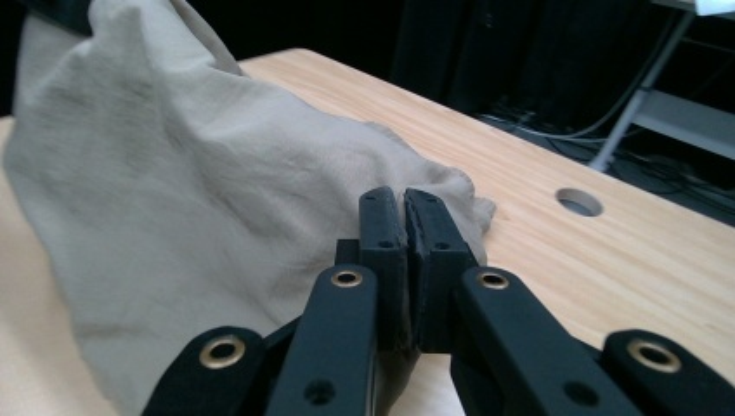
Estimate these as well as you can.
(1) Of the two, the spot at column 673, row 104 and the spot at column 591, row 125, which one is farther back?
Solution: spot at column 591, row 125
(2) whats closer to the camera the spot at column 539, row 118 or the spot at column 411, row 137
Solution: spot at column 411, row 137
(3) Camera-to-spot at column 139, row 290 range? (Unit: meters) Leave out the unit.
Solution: 0.169
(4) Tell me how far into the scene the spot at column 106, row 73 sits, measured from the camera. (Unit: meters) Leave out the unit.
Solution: 0.170
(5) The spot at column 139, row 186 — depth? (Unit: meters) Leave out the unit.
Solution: 0.170
